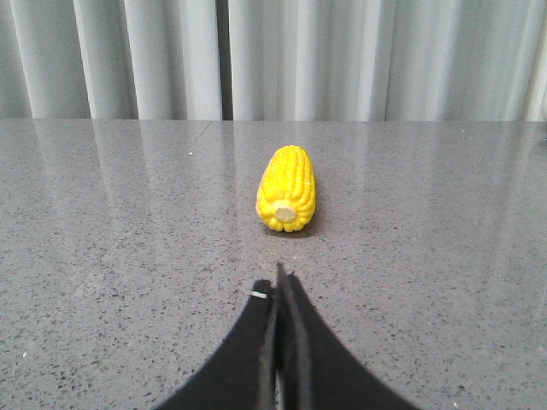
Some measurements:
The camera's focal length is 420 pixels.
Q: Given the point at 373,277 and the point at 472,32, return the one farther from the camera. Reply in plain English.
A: It's the point at 472,32.
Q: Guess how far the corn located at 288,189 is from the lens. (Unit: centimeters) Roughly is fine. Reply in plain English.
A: 35 cm.
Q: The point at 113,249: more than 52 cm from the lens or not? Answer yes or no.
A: no
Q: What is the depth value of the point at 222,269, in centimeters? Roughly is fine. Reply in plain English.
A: Estimated at 31 cm.
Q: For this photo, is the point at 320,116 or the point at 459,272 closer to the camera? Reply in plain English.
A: The nearer one is the point at 459,272.
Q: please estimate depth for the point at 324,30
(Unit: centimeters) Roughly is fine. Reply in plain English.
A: Depth: 69 cm.
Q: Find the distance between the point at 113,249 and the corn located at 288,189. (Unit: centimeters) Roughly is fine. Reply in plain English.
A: 15 cm
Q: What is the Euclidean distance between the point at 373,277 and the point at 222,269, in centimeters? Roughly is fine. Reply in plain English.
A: Around 11 cm.
